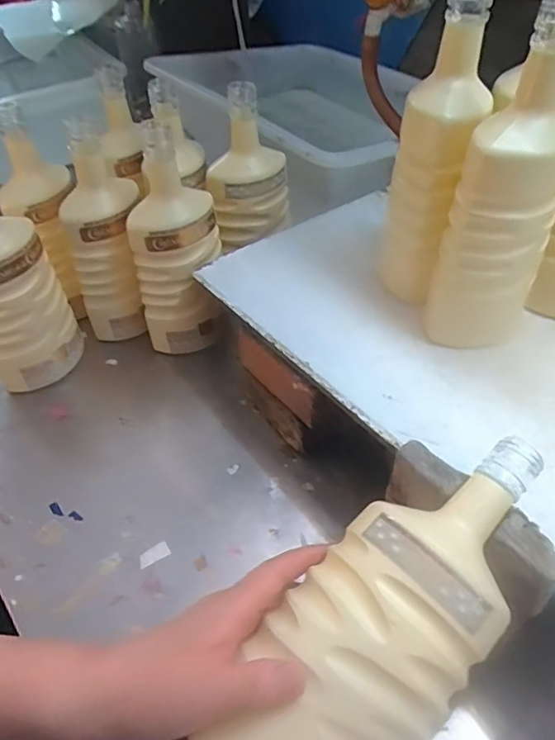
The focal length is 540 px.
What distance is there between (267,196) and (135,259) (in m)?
0.170

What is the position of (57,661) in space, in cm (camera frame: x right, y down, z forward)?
(-12.3, 16.4, 30.4)

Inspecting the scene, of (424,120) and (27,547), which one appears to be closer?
(424,120)

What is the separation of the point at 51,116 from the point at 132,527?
545 mm

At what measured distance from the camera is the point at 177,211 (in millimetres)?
526

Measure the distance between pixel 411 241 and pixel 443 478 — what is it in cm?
23.6

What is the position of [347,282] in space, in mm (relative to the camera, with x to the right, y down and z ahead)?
(71, -88, 550)

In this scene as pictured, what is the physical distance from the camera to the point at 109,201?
55.0cm

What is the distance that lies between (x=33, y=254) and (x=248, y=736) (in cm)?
43.2

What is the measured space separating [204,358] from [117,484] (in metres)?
0.185

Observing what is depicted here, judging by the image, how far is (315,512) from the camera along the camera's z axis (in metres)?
0.493

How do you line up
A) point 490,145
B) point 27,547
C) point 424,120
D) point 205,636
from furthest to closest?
point 27,547, point 424,120, point 490,145, point 205,636

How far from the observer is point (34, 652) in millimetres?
314

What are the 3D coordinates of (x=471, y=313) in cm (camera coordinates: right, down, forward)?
(16.2, -4.7, 45.1)

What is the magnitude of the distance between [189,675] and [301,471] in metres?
0.267

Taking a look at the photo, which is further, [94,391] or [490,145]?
[94,391]

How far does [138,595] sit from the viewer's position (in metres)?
0.451

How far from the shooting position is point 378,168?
65.3 centimetres

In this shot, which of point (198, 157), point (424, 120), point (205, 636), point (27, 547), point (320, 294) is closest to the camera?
point (205, 636)

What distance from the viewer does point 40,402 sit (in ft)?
1.942

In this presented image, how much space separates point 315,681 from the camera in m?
0.277

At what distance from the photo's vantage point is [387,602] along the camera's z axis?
287mm

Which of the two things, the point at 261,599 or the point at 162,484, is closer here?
the point at 261,599
